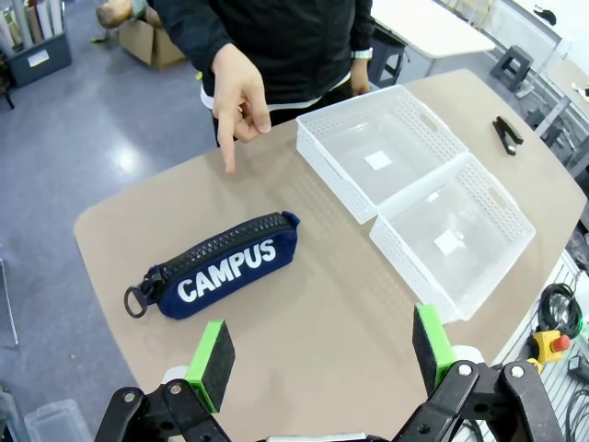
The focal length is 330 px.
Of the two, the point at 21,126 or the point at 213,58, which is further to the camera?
the point at 21,126

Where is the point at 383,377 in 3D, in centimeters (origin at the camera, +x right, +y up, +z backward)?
(12.7, -21.9, -44.1)

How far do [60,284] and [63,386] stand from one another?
472 millimetres

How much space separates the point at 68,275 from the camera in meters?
1.286

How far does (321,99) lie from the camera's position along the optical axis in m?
0.797

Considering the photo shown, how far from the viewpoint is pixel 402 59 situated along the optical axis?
201.6cm

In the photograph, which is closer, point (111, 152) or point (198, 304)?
point (198, 304)

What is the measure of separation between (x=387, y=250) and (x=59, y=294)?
4.747ft

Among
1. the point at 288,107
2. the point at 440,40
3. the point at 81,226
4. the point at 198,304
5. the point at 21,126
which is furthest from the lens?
the point at 21,126

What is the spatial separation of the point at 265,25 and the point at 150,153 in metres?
1.343

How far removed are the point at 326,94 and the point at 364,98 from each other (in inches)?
7.53

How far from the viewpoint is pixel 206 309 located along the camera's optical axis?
0.448 meters

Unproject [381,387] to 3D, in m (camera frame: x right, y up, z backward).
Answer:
(0.123, -0.232, -0.433)

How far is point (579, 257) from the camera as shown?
1.843 metres

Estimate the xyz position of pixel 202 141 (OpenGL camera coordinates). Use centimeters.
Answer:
(-52.6, 47.4, -177.3)

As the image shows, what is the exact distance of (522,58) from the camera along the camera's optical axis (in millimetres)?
2582

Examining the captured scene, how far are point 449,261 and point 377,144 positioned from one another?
27.7 centimetres

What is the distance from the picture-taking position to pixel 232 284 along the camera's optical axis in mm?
457

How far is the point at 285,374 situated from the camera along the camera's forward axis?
0.423 metres

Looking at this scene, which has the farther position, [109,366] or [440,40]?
[109,366]

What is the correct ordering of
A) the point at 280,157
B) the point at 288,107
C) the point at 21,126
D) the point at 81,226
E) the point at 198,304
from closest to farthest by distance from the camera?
the point at 198,304 → the point at 81,226 → the point at 280,157 → the point at 288,107 → the point at 21,126

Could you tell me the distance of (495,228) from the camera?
61.0 cm

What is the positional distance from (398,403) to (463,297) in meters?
0.218
